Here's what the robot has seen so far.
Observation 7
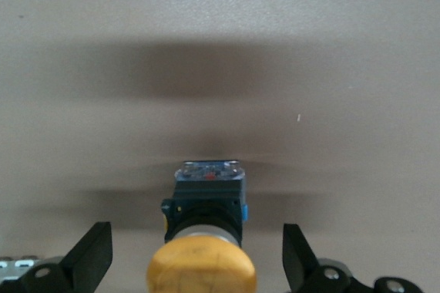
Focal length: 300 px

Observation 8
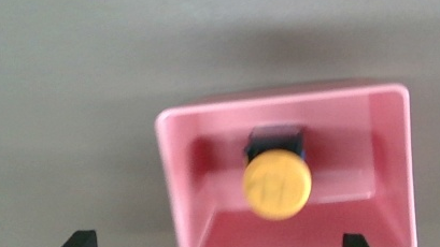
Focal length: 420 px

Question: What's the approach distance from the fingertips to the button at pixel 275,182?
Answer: 7.4 cm.

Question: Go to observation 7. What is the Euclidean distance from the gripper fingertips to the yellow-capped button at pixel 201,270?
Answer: 7.0 cm.

